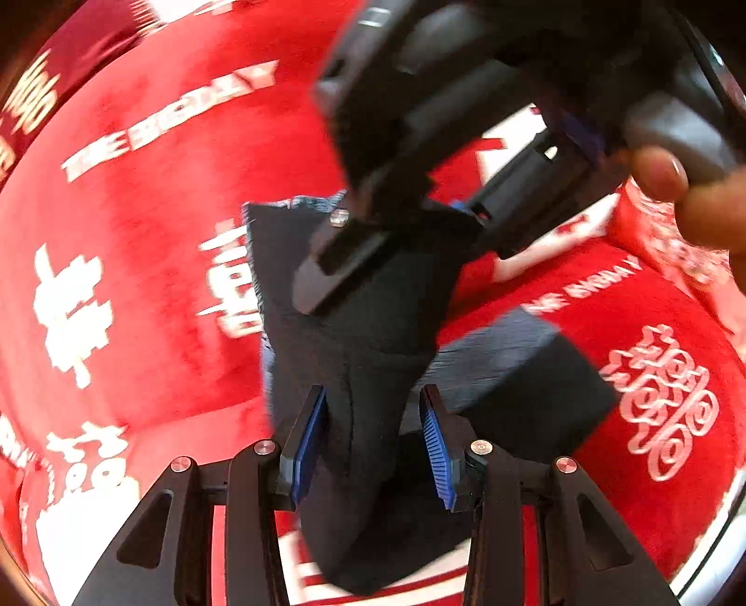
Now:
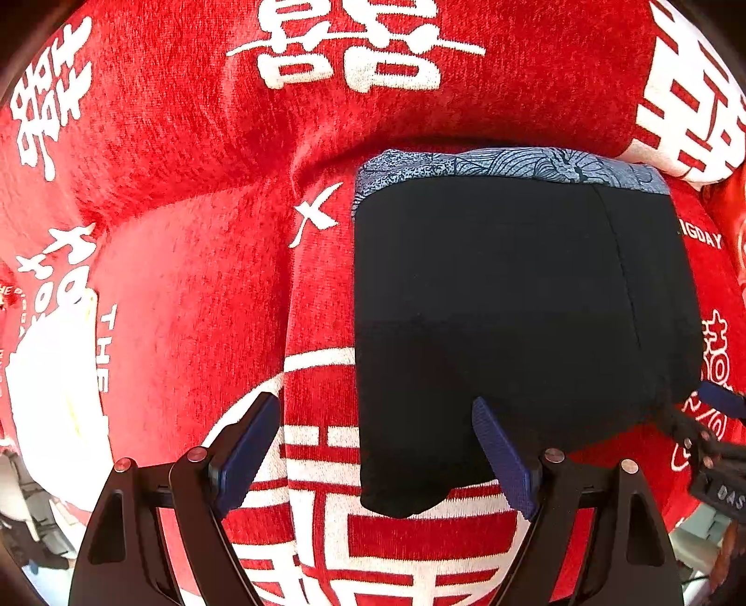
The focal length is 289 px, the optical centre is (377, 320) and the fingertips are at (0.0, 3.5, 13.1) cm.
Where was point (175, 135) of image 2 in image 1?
[182, 371]
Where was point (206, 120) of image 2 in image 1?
[200, 361]
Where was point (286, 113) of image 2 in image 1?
[253, 354]
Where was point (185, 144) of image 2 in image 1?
[190, 377]
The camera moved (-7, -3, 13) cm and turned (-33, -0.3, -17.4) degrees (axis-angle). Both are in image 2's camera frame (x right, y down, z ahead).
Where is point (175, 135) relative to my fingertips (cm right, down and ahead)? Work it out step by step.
Match in image 1: (182, 371)
Lens distortion: too large to triangulate
Depth: about 16.7 cm
Right of the camera: about -17.8 cm
Down from the camera: about -16.3 cm
Offset = (right, down, depth) - fingertips = (-17.8, -16.3, 16.7) - (0.0, 3.5, 13.1) = (-17.8, -19.8, 3.6) cm
Between the fingers? no
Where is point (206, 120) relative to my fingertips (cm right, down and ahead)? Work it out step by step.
Match in image 1: (200, 361)
Lens distortion: too large to triangulate
Depth: about 16.4 cm
Right of the camera: about -14.1 cm
Down from the camera: about -16.6 cm
Offset = (right, down, depth) - fingertips = (-14.1, -16.6, 16.4) - (0.0, 3.5, 13.1) = (-14.1, -20.1, 3.3) cm
Between the fingers? no
